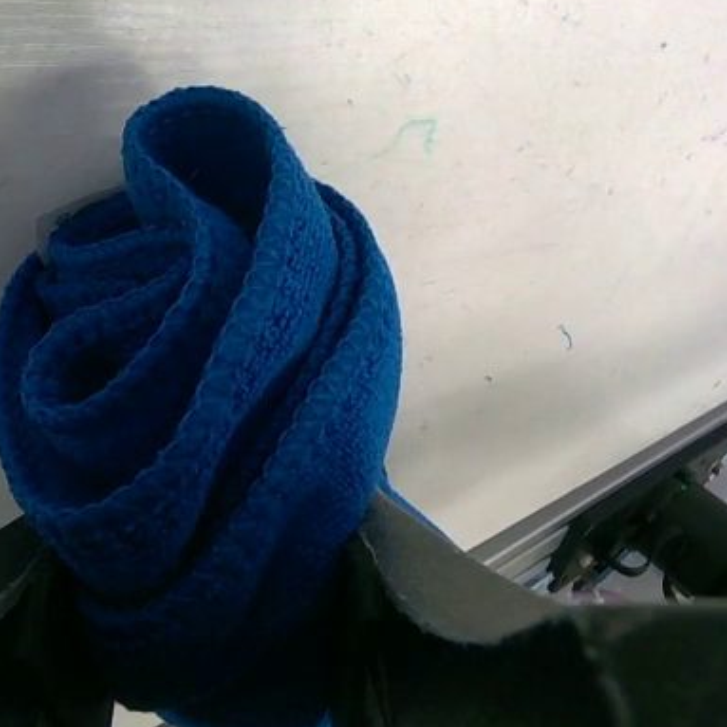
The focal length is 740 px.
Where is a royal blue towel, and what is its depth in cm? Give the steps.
Location: (194, 365)
Opposite edges: (125, 703), (254, 104)
Apparent size = √((254 − 125)² + (703 − 104)²) = 613 px
Actual size ≈ 8.1 cm
Distance from the camera = focal length × actual size ÷ apparent size = 740 × 8.1 ÷ 613 = 9.8 cm
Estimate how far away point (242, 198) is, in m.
0.108
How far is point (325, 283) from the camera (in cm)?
9.7
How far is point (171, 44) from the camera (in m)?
0.125
